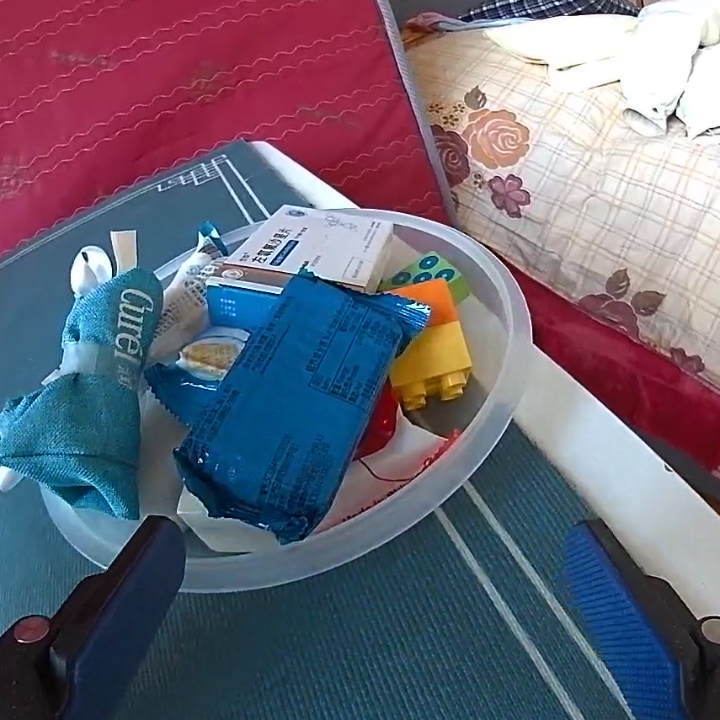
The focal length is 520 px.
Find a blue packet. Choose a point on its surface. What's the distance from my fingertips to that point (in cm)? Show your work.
Where the fingertips would meet: at (375, 521), depth ≈ 12.9 cm
Blue packet: at (265, 458), depth ≈ 14.4 cm
Forward = object depth - fingertip depth = 14.4 - 12.9 = 1.5 cm
Right of the fingertips ≈ -3.1 cm
Down from the fingertips ≈ -1.4 cm
Straight-line distance = sqrt(forward^2 + right^2 + down^2) = sqrt(1.5^2 + (-3.1)^2 + (-1.4)^2) = 3.7 cm
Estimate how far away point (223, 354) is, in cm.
19.1
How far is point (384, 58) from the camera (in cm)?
71.2
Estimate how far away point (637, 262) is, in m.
0.751
